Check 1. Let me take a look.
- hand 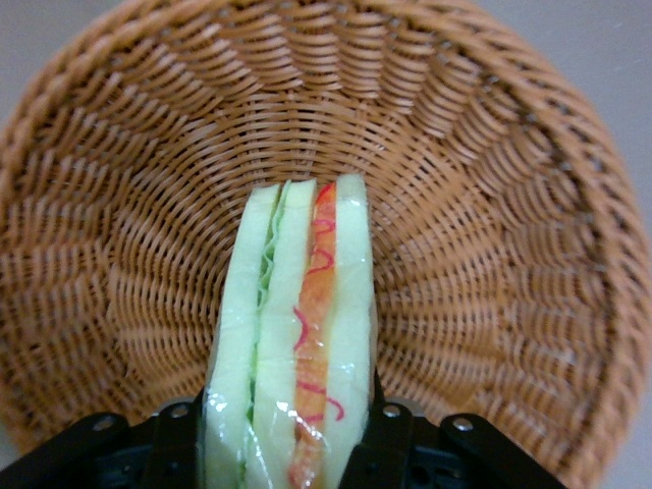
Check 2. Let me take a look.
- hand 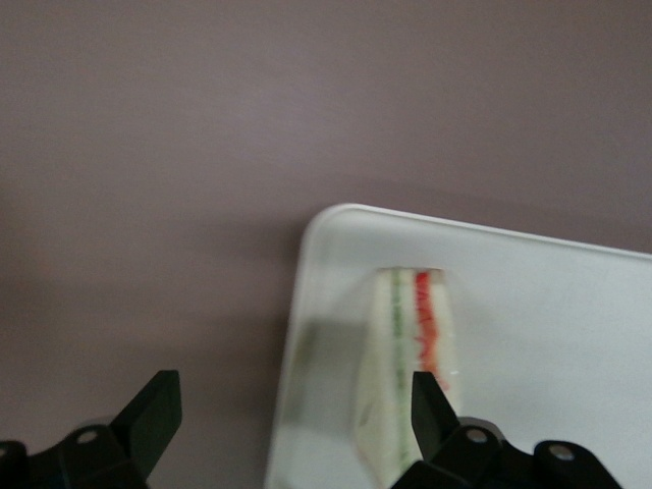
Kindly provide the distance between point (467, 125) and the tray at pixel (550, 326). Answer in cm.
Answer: 16.9 cm
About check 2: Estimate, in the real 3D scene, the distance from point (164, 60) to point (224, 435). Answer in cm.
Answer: 28.7 cm
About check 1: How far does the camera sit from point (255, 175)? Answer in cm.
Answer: 19.8 cm
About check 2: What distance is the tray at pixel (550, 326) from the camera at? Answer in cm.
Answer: 30.8 cm
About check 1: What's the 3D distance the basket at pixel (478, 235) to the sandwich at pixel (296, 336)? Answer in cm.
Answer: 11.4 cm
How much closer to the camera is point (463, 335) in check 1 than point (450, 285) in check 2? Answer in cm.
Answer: 9.6 cm
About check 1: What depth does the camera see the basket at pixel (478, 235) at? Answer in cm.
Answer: 19.3 cm
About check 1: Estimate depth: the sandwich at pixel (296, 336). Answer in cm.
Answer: 12.3 cm
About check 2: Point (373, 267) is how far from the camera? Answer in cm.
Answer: 29.4 cm
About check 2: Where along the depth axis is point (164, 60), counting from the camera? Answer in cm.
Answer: 26.8 cm
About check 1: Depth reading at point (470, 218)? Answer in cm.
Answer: 19.2 cm
